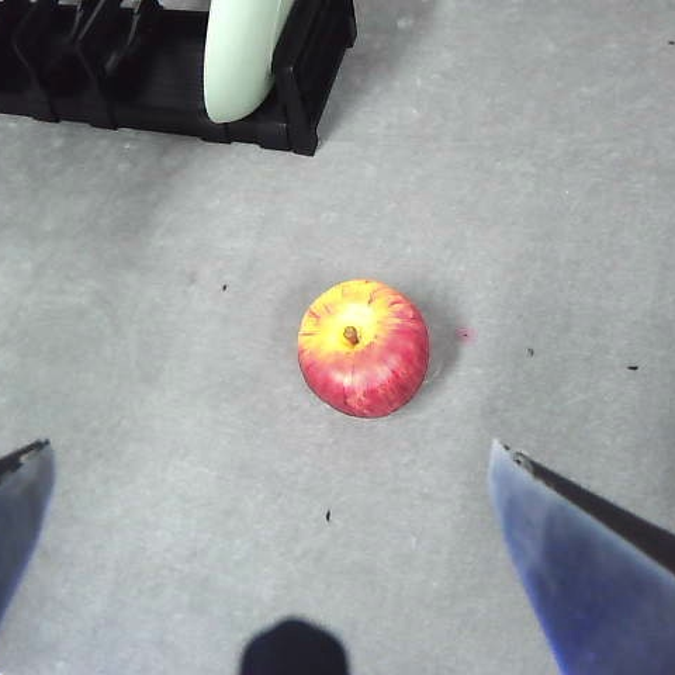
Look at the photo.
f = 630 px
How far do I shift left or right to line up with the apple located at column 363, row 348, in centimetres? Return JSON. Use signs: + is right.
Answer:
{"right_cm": 3.9}
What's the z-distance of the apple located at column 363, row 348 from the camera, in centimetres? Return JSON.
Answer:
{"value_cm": 32.2}
